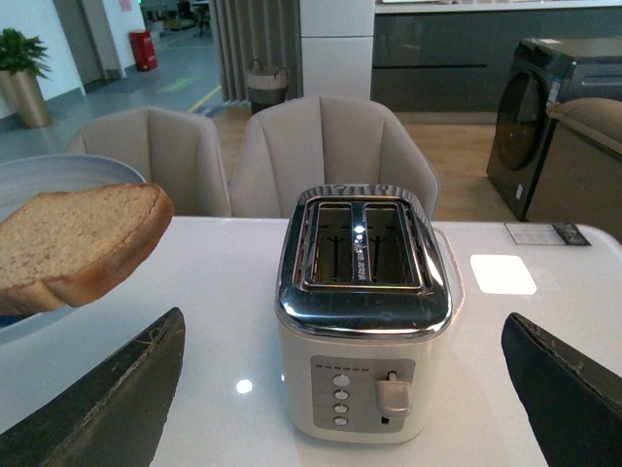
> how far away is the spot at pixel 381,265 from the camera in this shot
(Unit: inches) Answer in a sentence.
The camera sees the spot at pixel 381,265 at a depth of 19.4 inches.
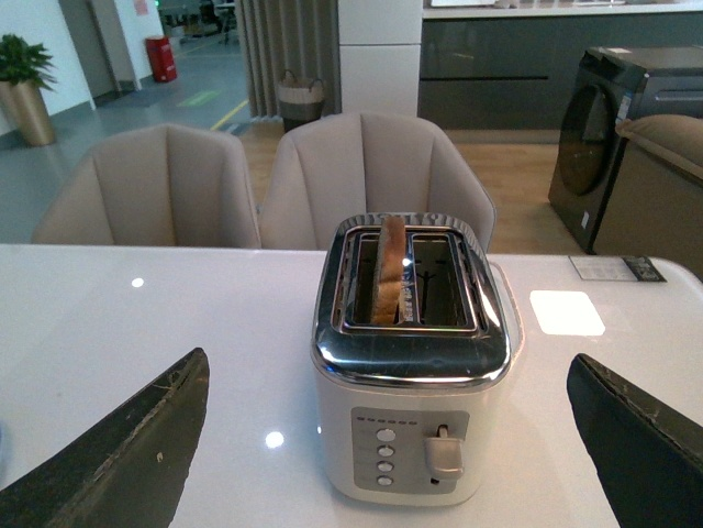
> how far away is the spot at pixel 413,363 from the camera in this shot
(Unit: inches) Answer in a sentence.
The camera sees the spot at pixel 413,363 at a depth of 12.0 inches.
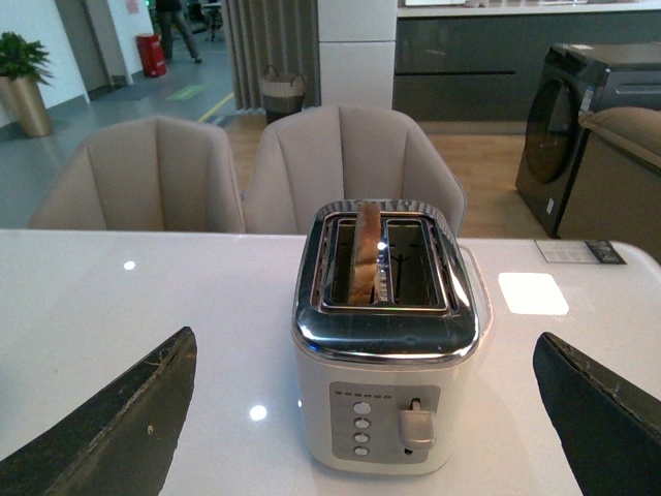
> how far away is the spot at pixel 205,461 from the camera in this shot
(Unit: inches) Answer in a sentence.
The camera sees the spot at pixel 205,461 at a depth of 16.7 inches.
